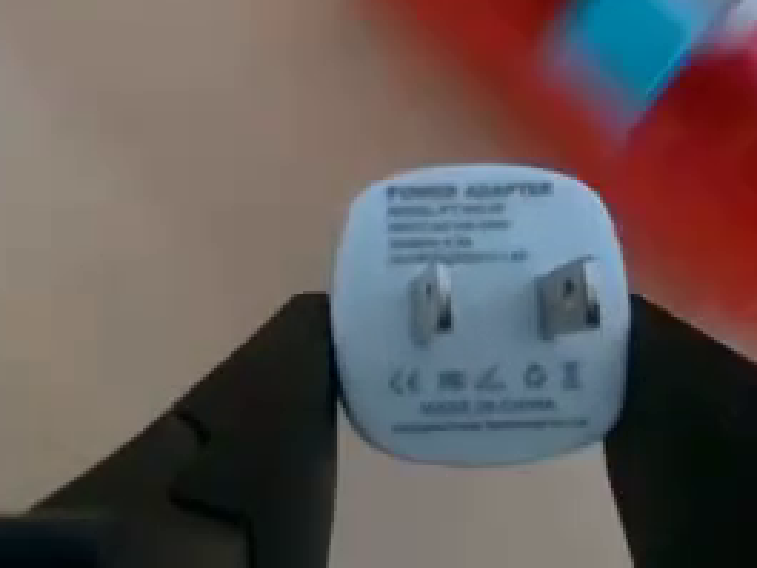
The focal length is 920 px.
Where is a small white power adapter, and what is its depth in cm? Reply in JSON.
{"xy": [484, 312], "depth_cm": 9.1}
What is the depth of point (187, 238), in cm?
19.0
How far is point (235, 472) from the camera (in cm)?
6.4
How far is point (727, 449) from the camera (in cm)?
7.1
